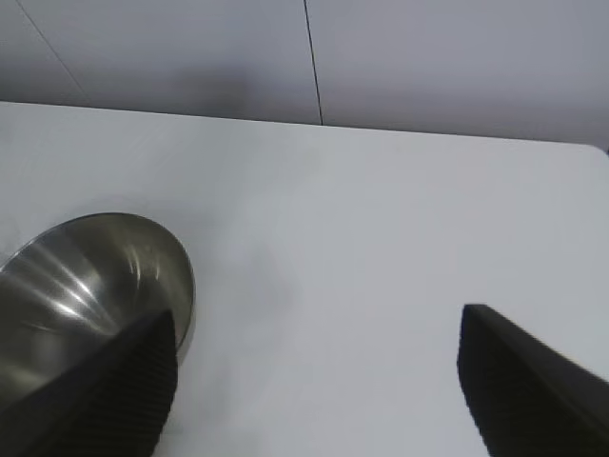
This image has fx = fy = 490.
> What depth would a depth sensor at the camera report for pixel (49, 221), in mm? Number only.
600
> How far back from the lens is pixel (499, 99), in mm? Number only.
622
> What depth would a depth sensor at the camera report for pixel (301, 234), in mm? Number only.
563
